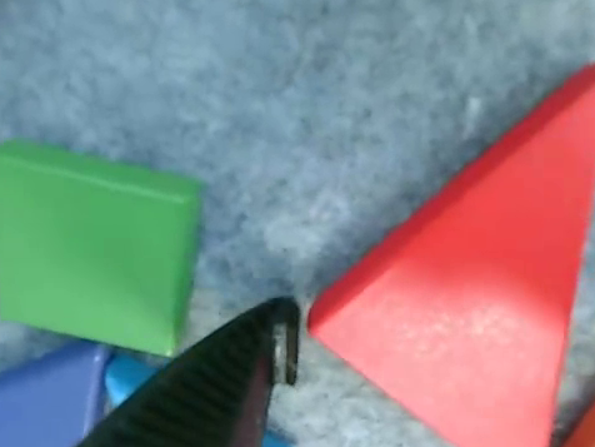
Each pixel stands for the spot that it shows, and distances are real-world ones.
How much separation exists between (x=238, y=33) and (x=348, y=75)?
20 mm

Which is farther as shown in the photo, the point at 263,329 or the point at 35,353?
the point at 35,353

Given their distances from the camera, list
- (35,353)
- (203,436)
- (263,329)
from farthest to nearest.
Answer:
(35,353)
(263,329)
(203,436)

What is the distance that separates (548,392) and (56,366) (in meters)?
0.098

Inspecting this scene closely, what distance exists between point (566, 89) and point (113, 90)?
0.077 m

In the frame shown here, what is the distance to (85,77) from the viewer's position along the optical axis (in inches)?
3.93

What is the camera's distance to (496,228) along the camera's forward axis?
3.74 inches

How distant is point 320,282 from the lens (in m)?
0.114

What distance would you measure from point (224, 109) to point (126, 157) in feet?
0.068

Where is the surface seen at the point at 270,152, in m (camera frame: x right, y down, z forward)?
(-0.005, -0.013, 0.103)

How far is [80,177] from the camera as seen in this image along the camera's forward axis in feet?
0.323

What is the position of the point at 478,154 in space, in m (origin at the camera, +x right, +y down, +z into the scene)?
(0.032, -0.012, 0.099)

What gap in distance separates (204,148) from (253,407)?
46 millimetres

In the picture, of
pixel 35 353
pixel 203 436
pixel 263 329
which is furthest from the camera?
pixel 35 353

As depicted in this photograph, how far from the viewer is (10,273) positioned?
109 mm

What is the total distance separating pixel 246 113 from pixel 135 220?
2.7 centimetres

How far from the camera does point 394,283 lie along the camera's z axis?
10.2cm

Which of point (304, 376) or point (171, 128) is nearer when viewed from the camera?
point (171, 128)

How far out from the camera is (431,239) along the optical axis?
9.7 cm

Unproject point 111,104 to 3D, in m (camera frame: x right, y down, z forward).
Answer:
(-0.033, -0.021, 0.101)

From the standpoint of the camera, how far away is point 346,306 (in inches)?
4.12

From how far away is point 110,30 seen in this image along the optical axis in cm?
9.6

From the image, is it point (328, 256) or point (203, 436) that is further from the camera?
point (328, 256)
